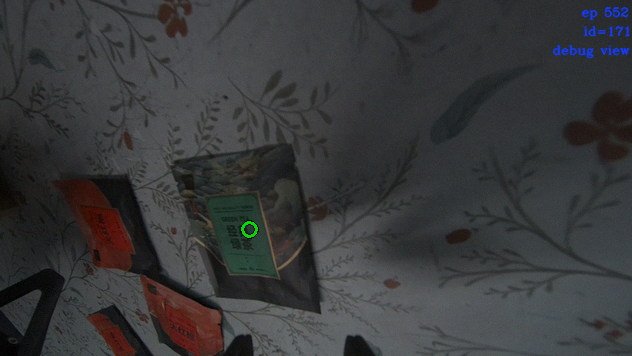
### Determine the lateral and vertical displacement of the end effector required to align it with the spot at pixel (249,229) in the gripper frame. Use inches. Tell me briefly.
Translate 1.2 in to the left and 0.5 in up.

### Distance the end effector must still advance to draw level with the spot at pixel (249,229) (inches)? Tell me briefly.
I'd say 2.4 in.

